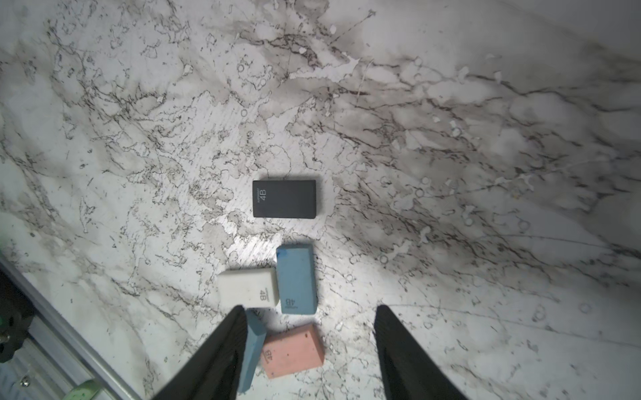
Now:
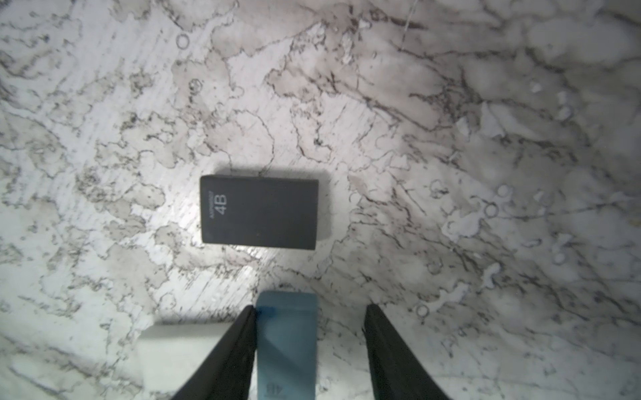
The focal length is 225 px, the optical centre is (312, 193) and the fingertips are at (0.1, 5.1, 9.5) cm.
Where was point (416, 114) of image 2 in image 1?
[368, 139]
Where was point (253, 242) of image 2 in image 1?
[280, 215]
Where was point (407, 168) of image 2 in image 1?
[366, 170]
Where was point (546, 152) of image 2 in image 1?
[448, 156]
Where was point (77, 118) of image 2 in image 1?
[191, 155]
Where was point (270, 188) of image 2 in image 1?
[289, 185]
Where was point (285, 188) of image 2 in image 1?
[297, 184]
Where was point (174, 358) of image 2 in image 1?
[238, 285]
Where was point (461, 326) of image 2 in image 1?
[410, 269]
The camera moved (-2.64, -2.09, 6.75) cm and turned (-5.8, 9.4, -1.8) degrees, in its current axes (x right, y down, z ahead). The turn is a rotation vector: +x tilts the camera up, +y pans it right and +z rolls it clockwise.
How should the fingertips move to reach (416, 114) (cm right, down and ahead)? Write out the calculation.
Match in image 1: (368, 139)
Lens distortion: small
Corrected for the turn = (368, 139) rotated by (5.8, -9.4, 1.8) degrees = (333, 117)
Disparity in x = 333 - 416 = -83 px
Pixels from centre = 333 - 312 = 21 px
Depth = (focal length * move right - pixels from centre * move ahead) / disparity = (225 * (-2.64) - 21 * 6.75) / (-83) = (-594 - 141.75) / (-83) = -735.75 / (-83) = 8.9 cm
Right of the camera ≈ 4.1 cm
Down from the camera ≈ -2.9 cm
From the fingertips = (right, down, depth) - fingertips = (4.1, -2.9, 8.9) - (0.1, 5.1, 9.5) = (4.0, -8.0, -0.6) cm
If I closed now, would that point be between the fingertips? no
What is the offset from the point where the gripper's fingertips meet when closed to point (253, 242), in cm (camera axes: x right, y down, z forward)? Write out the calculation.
Match in image 1: (280, 215)
Lens distortion: small
Corrected for the turn = (280, 215) rotated by (5.8, -9.4, 1.8) degrees = (241, 191)
Disparity in y = 191 - 242 = -51 px
Pixels from centre = 191 - 193 = -2 px
Depth = (focal length * move down - pixels from centre * move ahead) / disparity = (225 * (-2.09) - (-2) * 6.75) / (-51) = (-470.25 - (-13.5)) / (-51) = -456.75 / (-51) = 9.0 cm
Right of the camera ≈ -2.3 cm
Down from the camera ≈ 1.8 cm
From the fingertips = (right, down, depth) - fingertips = (-2.3, 1.8, 9.0) - (0.1, 5.1, 9.5) = (-2.4, -3.3, -0.5) cm
If I closed now, would that point be between the fingertips? no
